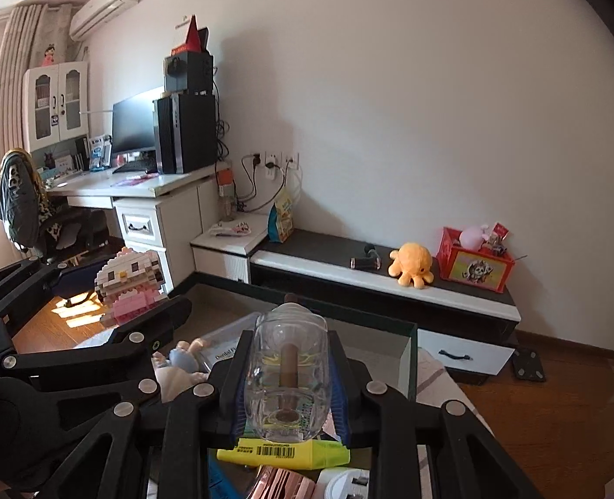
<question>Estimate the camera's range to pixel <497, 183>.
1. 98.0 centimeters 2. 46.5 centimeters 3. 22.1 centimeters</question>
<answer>1. 98.0 centimeters</answer>
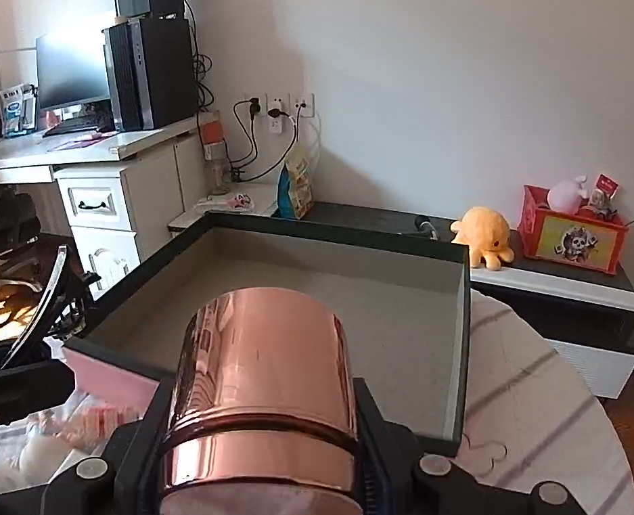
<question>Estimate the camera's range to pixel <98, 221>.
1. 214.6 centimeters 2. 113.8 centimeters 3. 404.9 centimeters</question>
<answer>2. 113.8 centimeters</answer>
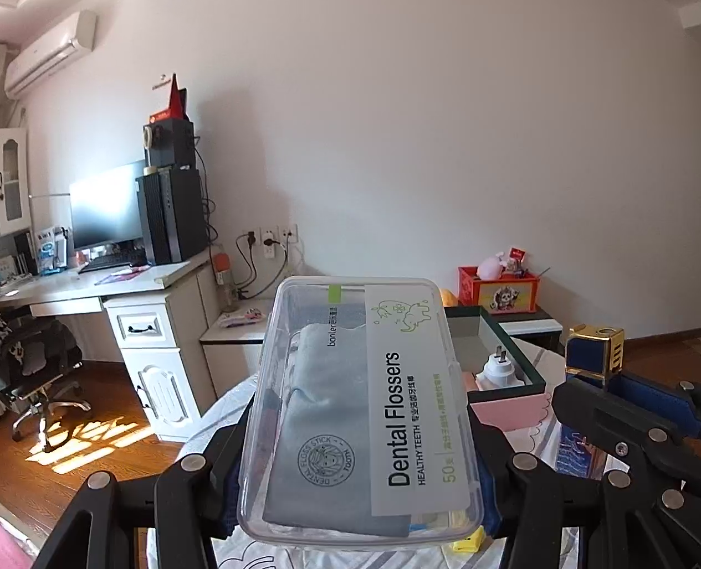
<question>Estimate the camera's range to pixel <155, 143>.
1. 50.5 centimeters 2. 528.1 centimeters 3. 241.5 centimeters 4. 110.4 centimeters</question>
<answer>4. 110.4 centimeters</answer>
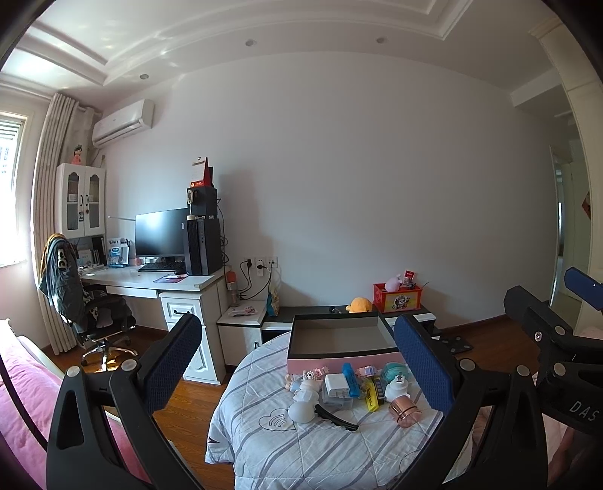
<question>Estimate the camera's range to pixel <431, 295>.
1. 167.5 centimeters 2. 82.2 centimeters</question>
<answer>1. 167.5 centimeters</answer>
